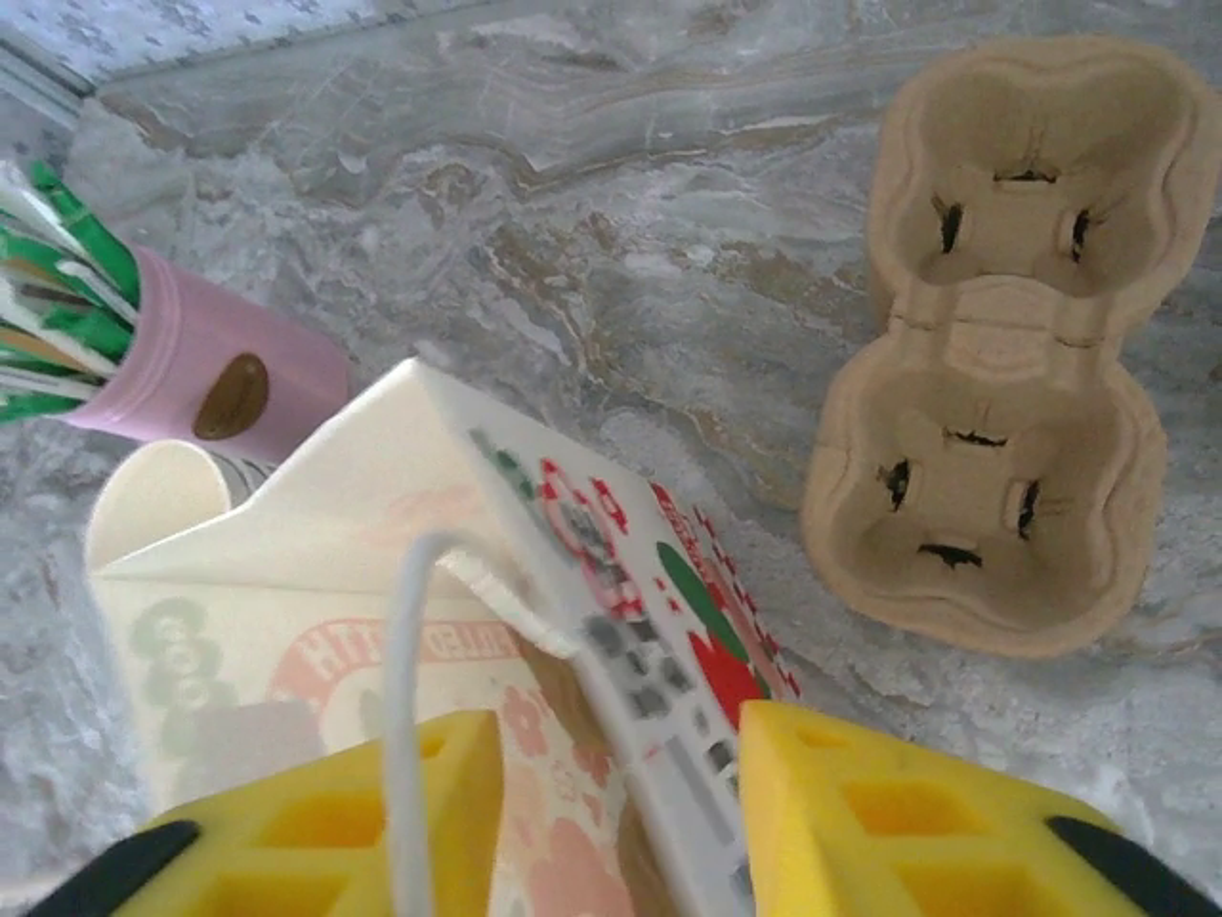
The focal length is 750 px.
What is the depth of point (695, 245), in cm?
44.7
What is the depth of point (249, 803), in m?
0.068
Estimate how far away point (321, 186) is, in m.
0.565
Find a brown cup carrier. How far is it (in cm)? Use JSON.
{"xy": [982, 501], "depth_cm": 28.2}
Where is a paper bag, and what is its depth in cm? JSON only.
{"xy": [243, 593], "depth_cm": 20.3}
